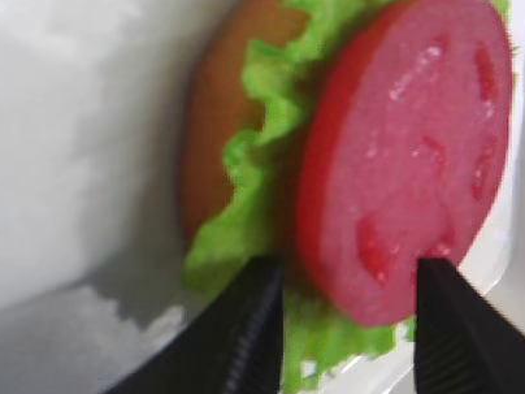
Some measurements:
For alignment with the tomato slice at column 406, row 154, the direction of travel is right.
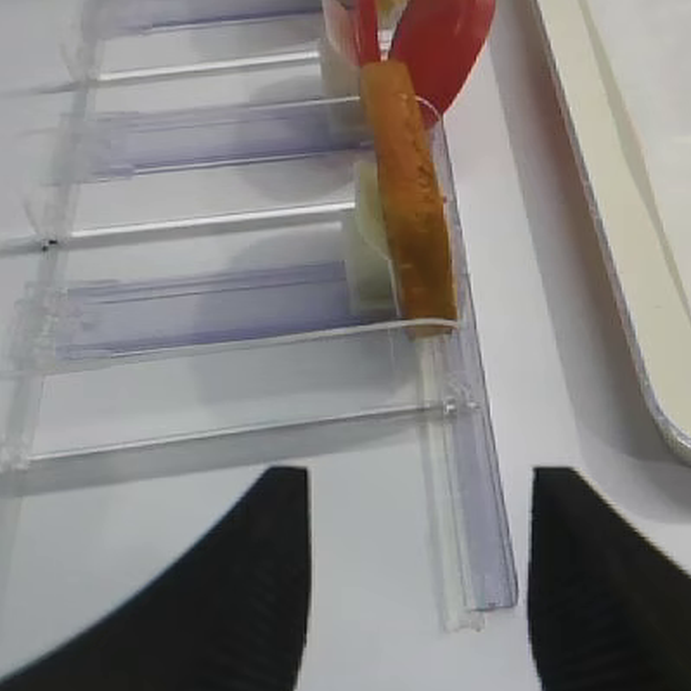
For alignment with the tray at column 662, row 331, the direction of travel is right.
